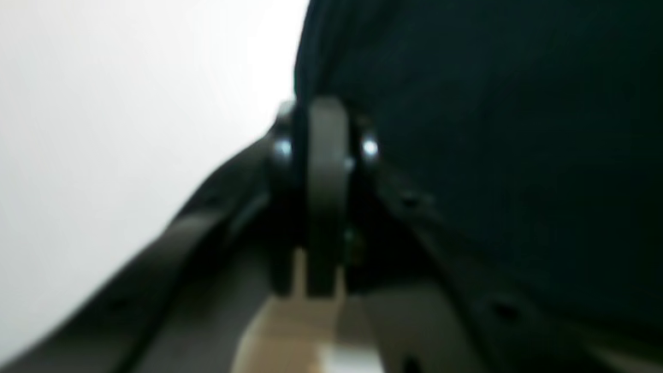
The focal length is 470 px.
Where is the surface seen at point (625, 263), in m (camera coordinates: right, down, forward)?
(0.095, 0.024, 0.155)

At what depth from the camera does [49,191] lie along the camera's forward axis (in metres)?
0.174

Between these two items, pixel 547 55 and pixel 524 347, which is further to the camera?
pixel 547 55

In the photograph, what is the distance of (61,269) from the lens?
16.7cm

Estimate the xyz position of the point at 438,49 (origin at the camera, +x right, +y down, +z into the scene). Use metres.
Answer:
(0.038, -0.050, 0.167)

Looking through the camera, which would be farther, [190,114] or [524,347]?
[190,114]

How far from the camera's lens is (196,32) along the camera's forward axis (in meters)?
0.191

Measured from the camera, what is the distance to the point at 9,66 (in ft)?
0.600

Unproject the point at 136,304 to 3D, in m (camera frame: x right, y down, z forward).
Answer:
(-0.025, 0.015, 0.059)

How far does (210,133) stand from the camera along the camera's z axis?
181 millimetres

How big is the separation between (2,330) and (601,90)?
9.01 inches

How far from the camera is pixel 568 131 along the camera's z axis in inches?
6.42

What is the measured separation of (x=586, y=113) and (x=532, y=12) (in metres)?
0.042

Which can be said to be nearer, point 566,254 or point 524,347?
point 524,347

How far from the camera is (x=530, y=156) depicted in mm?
161

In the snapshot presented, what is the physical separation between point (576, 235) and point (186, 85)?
153mm

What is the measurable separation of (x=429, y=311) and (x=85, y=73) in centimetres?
17.4

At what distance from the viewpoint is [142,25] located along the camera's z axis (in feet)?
0.624

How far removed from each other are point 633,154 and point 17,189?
224 millimetres

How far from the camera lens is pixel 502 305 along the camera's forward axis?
2.57 inches

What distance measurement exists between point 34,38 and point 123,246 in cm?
9.9
